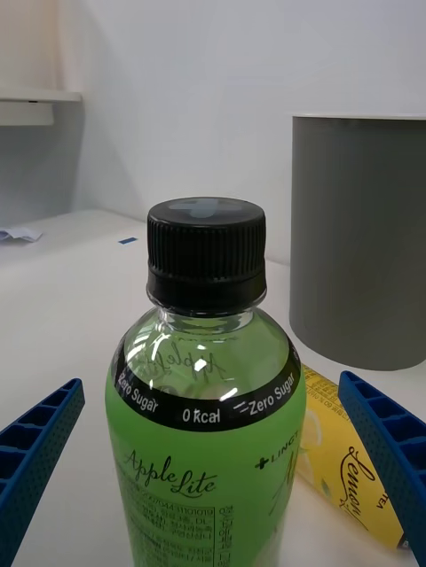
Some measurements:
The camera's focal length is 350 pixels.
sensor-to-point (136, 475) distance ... 9.5 cm
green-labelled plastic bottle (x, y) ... (208, 417)
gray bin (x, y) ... (358, 239)
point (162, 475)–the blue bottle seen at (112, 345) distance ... no blue bottle visible
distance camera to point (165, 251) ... 8.1 cm
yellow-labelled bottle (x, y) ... (341, 461)
